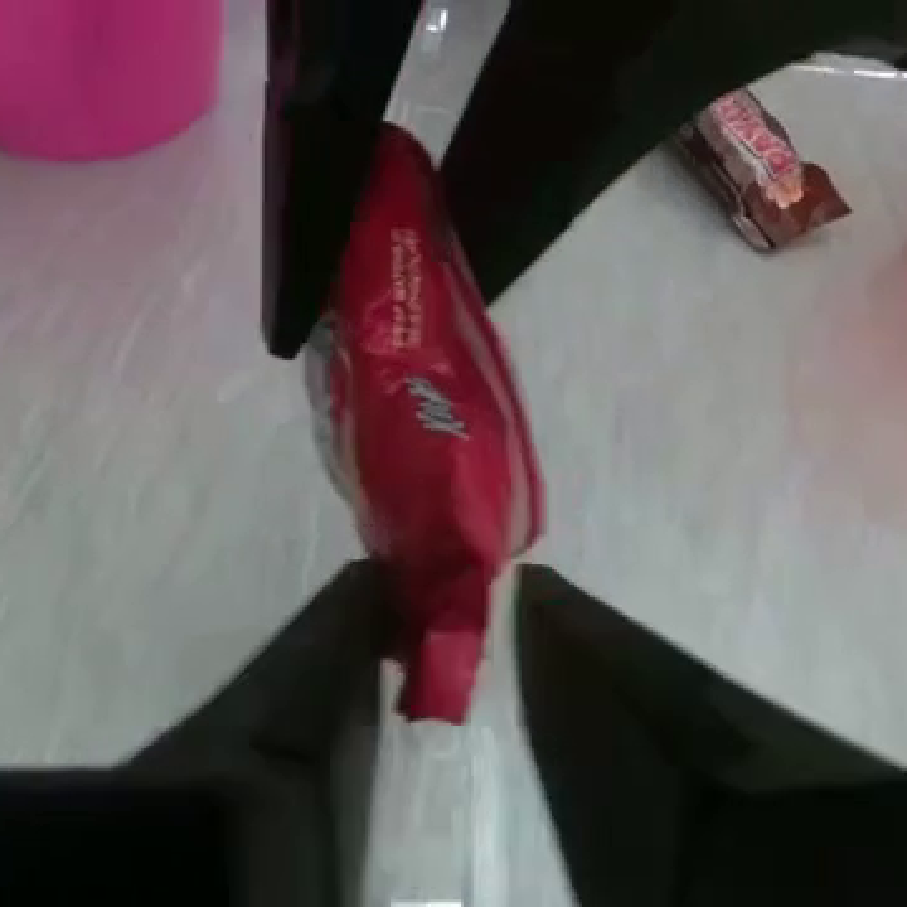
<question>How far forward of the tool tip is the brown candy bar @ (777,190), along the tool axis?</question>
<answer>around 23.1 cm</answer>
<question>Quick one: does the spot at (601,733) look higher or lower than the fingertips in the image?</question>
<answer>lower</answer>
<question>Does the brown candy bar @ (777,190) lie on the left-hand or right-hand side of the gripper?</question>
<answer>right</answer>
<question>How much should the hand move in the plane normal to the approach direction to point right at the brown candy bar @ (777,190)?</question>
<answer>14.4 cm to the right and 4.2 cm up</answer>
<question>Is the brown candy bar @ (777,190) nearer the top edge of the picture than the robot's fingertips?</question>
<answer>yes</answer>
